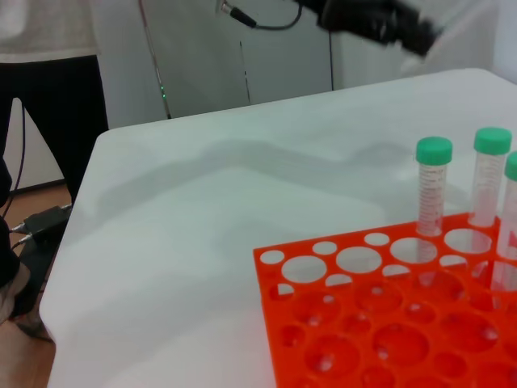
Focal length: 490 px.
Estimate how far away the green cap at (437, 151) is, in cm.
28.8
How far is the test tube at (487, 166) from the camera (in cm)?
33.3
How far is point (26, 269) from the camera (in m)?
1.596
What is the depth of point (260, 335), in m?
0.362
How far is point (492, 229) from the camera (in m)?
0.334
